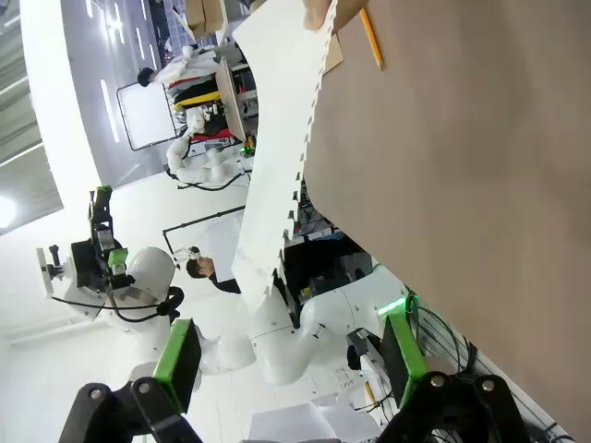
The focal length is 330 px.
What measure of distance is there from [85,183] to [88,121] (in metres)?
0.807

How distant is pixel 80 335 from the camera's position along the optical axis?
3.800 metres

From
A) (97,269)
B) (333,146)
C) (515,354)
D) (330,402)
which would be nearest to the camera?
(515,354)

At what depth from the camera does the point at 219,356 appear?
84.6 centimetres

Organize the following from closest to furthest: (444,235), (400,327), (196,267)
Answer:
(400,327) < (444,235) < (196,267)

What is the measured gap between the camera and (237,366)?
0.841m

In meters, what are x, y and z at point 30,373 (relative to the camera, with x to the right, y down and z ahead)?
(-3.573, 1.917, 3.176)

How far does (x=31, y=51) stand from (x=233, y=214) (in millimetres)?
3549

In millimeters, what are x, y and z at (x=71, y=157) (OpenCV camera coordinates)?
(-2874, -946, 3558)

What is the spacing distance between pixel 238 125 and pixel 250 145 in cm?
21.7

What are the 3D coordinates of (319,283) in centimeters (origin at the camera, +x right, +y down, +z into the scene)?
(22.9, 51.3, 322.3)

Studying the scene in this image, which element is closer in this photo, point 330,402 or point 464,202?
point 464,202

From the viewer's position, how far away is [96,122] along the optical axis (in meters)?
3.797

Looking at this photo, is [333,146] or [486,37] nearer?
[486,37]

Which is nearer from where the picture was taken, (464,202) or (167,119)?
(464,202)

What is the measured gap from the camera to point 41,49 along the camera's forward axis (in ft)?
9.297

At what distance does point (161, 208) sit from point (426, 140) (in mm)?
3041

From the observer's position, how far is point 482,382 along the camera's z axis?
0.276 ft

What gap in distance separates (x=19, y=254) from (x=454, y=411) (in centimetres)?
504.3

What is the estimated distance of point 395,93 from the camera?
1.122 ft

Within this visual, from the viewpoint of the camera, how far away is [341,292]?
792 mm

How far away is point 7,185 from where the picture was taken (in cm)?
338.2

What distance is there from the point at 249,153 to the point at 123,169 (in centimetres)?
304.2
